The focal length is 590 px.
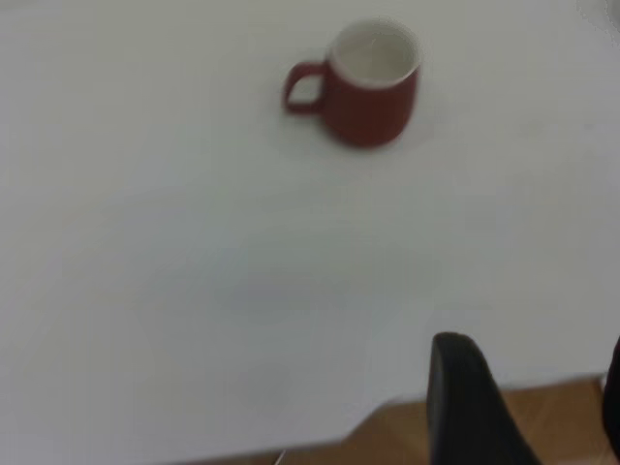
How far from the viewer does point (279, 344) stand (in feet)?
1.562

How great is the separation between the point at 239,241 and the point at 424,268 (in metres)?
0.163

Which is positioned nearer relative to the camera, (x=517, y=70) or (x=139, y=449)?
(x=139, y=449)

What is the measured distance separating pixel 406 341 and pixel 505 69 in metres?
0.323

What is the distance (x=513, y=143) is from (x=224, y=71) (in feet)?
0.974

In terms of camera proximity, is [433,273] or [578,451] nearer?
[433,273]

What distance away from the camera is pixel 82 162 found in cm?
54.2

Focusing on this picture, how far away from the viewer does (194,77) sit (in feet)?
1.957

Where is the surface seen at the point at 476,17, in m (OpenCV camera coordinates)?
(0.176, -0.245, 0.659)

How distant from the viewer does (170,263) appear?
50.3 centimetres

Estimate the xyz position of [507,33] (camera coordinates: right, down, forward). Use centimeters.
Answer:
(20.7, -22.5, 65.1)

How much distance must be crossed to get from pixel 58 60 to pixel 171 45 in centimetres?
11.1

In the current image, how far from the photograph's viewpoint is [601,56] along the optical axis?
0.643 m

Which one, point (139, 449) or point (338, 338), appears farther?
point (338, 338)

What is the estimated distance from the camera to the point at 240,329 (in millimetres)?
480

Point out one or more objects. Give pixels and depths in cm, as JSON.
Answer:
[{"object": "red cup", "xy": [363, 86], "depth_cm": 49.5}]

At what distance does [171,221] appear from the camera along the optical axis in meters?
0.521

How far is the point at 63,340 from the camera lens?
46.7 centimetres
